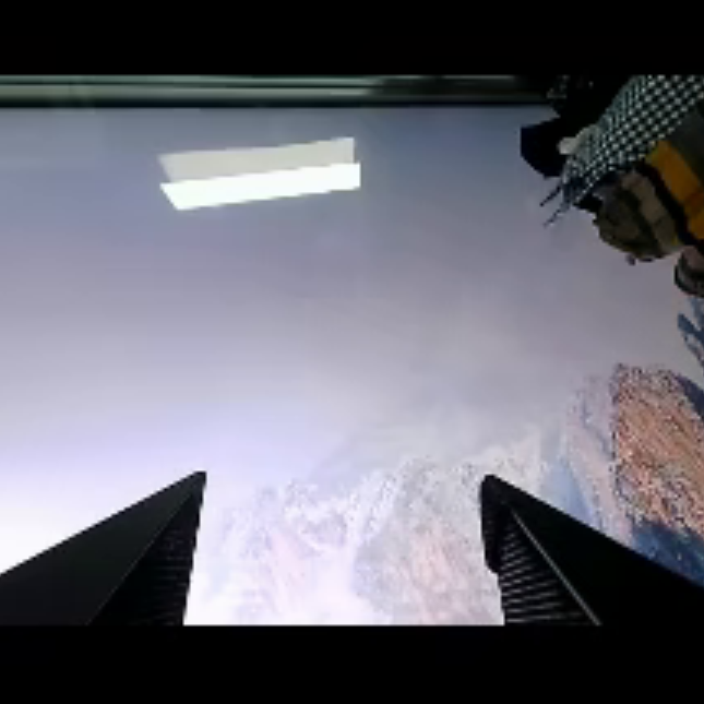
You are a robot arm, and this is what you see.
> Can you tell how far the spot at (541,250) is from the camera in m? No need to be exact.
0.91
> Can you tell how far the spot at (388,424) is from the camera in m? No need to be exact.
0.67
> Can you tell how far the spot at (148,224) is from the camera in m? No need to be exact.
0.72
> Can you tell how far the spot at (607,374) is from the camera in m? No need to be exact.
0.80
> Can you tell how far the spot at (47,181) is from the camera in m? No need to be exact.
0.72
> Can you tell how far the spot at (460,505) is from the camera in m? No need to be exact.
0.64
> How far from the camera would you say the spot at (240,168) is in m? No need to be exact.
0.82
> I need the actual distance from the spot at (607,374) to the spot at (240,168), not the on-screen one. Report lengths in m. No need to be exact.
0.43
